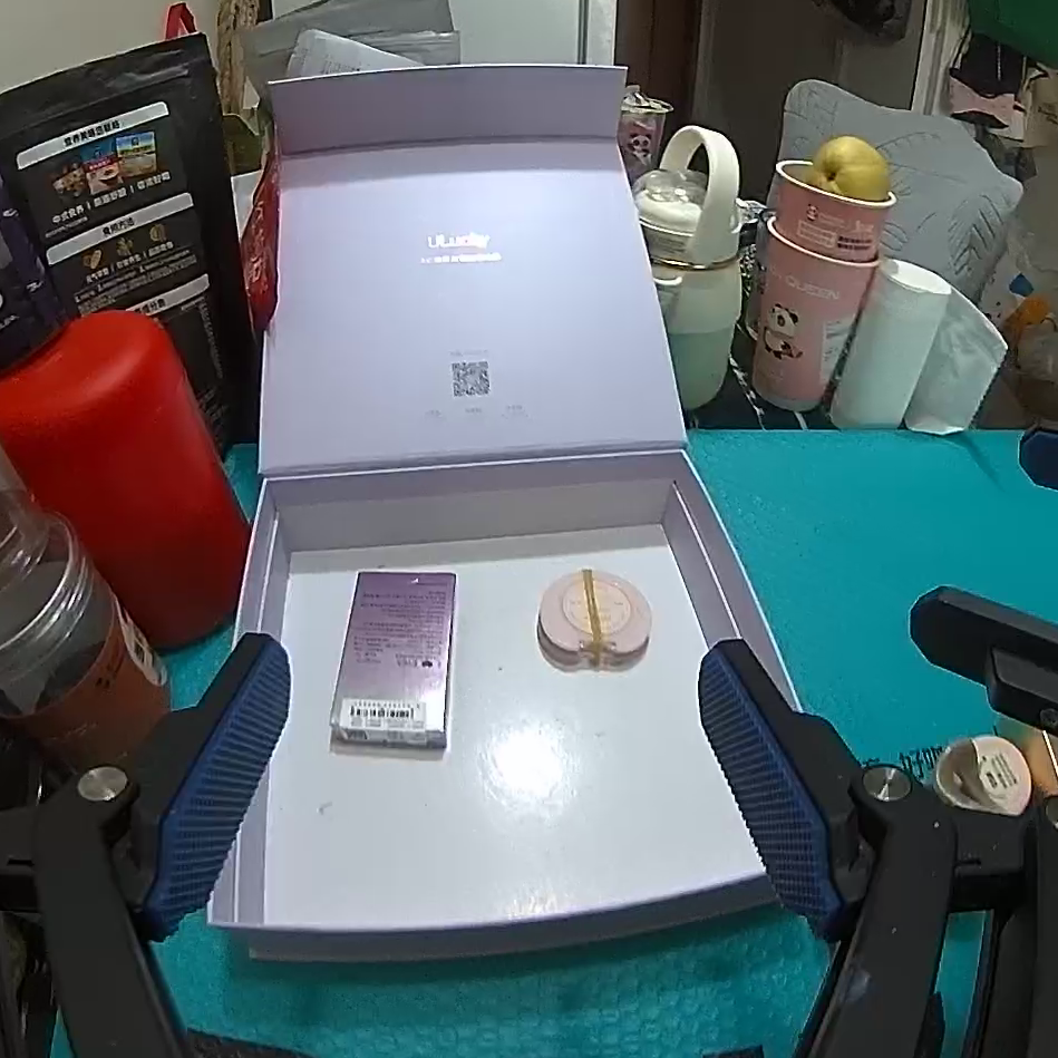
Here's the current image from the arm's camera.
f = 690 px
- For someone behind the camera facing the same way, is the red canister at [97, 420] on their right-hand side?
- No.
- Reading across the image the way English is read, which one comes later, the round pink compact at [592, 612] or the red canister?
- The round pink compact.
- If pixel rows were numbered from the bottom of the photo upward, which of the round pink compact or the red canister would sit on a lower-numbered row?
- The round pink compact.
